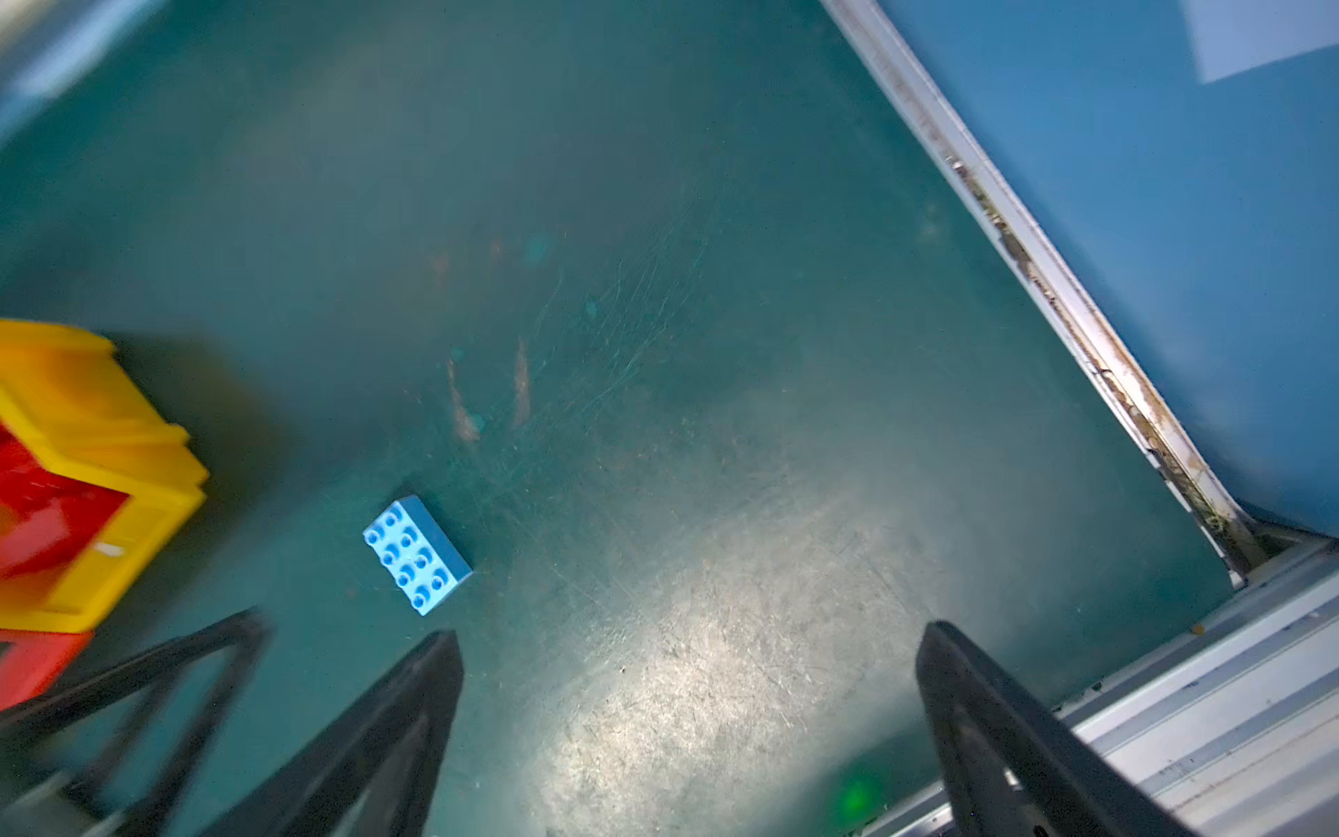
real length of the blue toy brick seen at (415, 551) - 6.4 cm
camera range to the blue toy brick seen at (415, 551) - 29.6 cm
